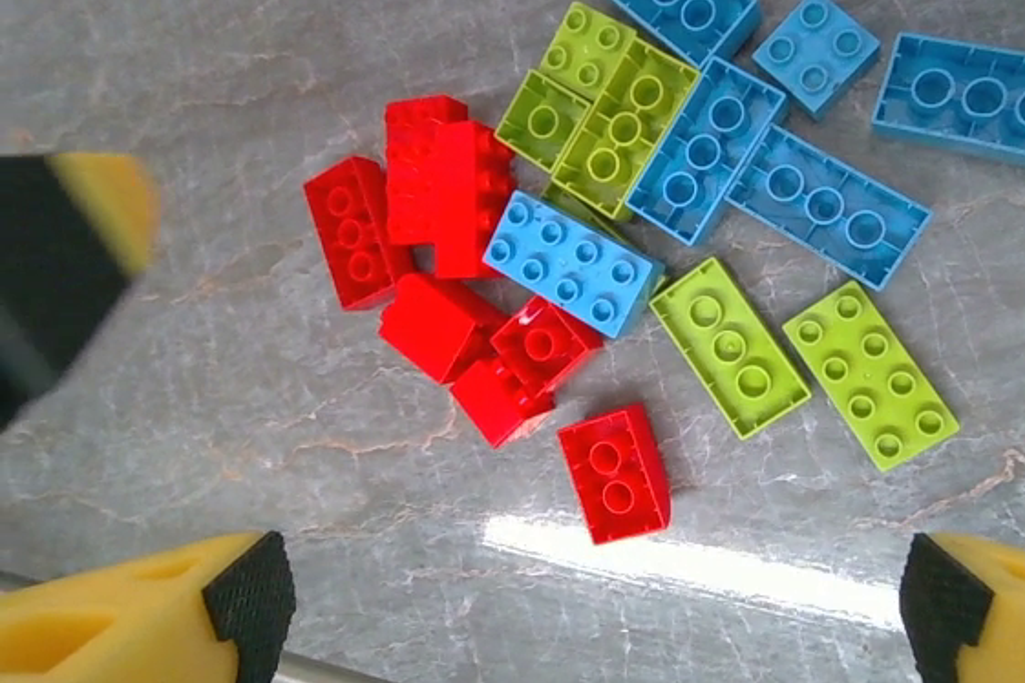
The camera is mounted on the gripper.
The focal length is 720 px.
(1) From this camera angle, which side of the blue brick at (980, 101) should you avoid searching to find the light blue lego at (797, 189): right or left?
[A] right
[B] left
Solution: A
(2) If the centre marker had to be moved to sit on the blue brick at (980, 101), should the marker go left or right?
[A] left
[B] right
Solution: B
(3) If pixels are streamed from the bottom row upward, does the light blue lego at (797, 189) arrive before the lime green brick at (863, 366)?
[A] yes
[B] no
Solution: B
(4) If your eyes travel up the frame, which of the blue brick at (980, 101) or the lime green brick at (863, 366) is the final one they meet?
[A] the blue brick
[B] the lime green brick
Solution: A
